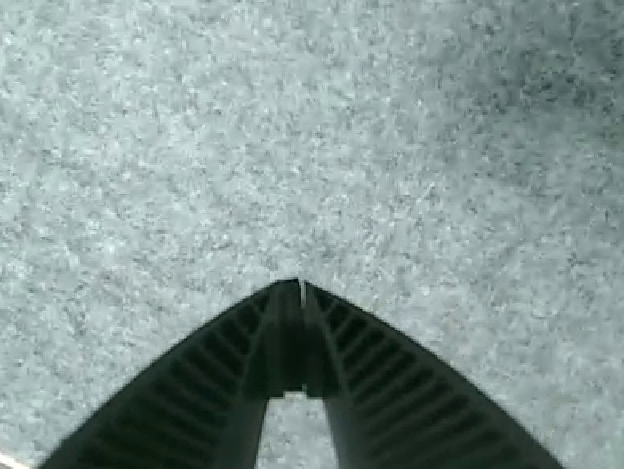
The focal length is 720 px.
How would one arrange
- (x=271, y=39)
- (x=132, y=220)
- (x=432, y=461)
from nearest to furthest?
(x=432, y=461)
(x=271, y=39)
(x=132, y=220)

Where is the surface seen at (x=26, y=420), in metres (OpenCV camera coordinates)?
(-0.088, 0.057, 0.234)

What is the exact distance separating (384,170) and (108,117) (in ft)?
0.251

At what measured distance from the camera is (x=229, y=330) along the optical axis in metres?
0.118

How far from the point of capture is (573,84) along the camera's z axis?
183 millimetres

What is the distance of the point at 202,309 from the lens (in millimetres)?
217

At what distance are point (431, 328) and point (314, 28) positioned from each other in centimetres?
9.3

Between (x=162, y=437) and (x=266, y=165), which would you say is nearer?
(x=162, y=437)

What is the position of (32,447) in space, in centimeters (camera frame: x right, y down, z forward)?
(-8.7, 6.6, 23.8)

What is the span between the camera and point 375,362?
109mm

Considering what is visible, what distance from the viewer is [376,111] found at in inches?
7.51

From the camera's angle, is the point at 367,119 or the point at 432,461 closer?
the point at 432,461

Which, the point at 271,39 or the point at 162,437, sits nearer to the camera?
the point at 162,437

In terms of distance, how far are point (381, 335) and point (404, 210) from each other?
0.089 meters

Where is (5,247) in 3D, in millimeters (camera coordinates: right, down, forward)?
(-88, 3, 214)

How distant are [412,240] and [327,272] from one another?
2.6 cm

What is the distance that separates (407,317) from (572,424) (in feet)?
0.199

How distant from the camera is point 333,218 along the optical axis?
20.3 centimetres

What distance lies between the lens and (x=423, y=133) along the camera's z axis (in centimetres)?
19.2

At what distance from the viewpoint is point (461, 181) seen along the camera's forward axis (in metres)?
0.195

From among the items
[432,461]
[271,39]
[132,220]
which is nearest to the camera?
[432,461]

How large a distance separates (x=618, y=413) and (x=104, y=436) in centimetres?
17.3

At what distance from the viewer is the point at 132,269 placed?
21.4 centimetres
